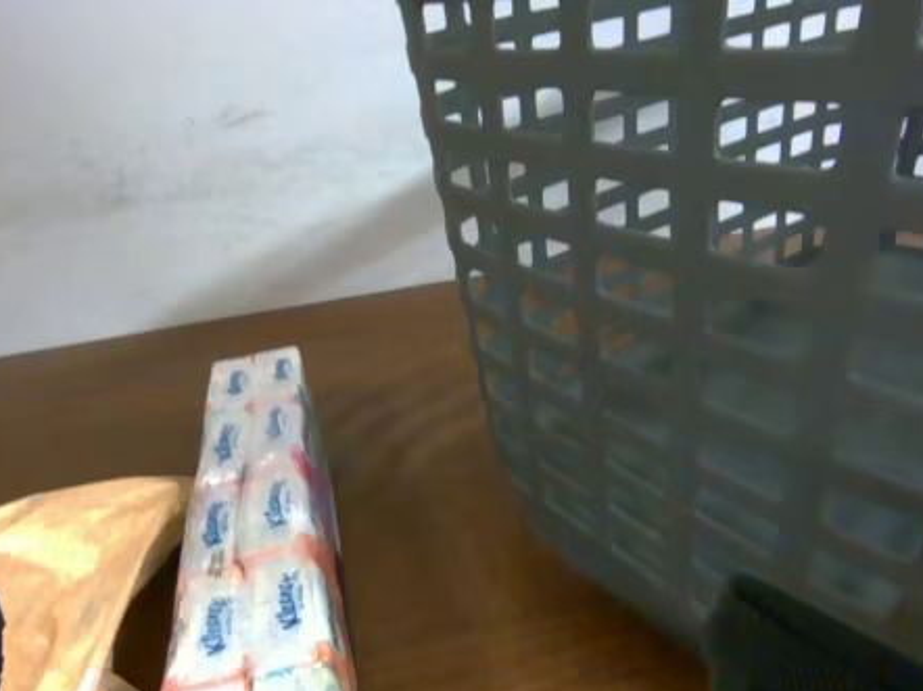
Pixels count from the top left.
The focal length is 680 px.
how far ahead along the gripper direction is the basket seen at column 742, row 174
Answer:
0.08 metres
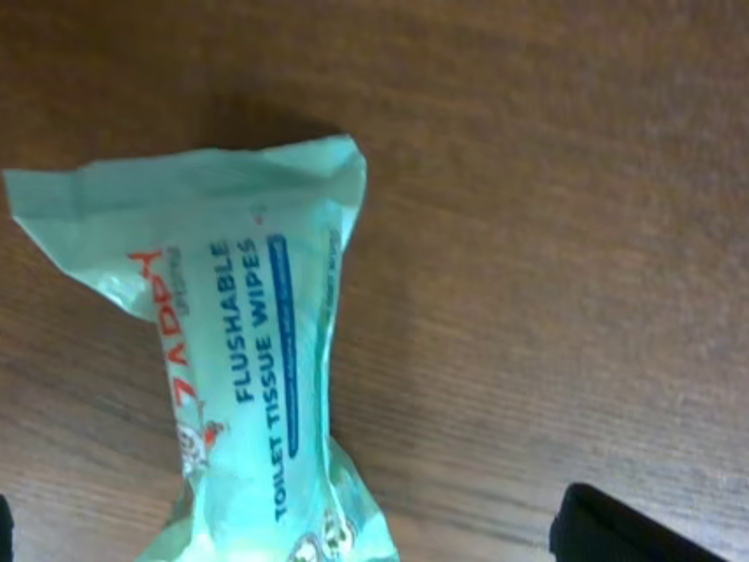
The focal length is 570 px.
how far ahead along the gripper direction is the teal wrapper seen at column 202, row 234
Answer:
0.04 metres
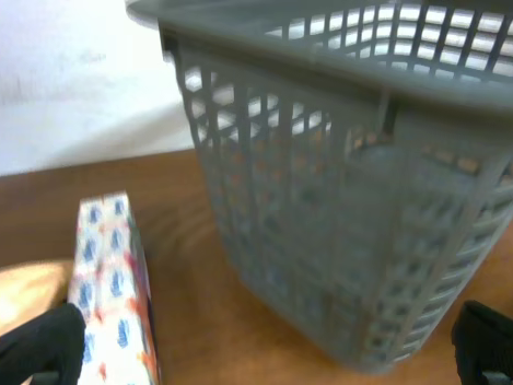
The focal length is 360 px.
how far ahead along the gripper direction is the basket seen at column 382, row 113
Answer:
0.06 metres
